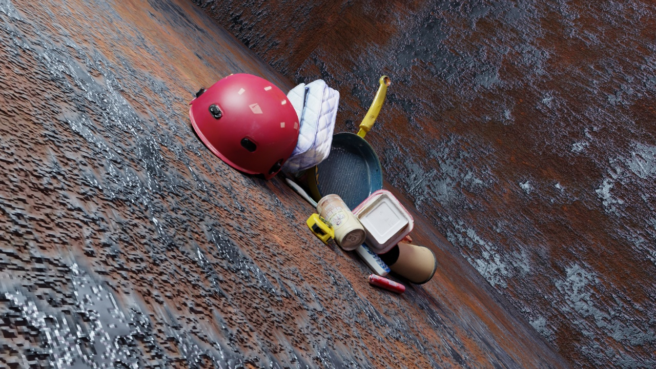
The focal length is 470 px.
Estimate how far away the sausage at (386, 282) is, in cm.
90.2
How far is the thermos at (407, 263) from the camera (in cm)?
107.6
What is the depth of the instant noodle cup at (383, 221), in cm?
97.7
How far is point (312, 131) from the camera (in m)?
0.98
